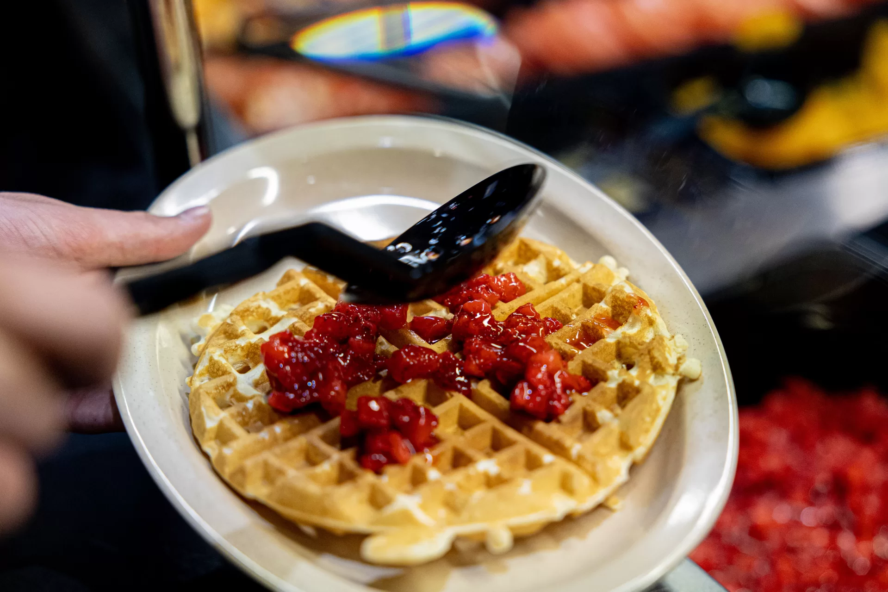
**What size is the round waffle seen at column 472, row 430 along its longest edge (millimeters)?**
190 millimeters.

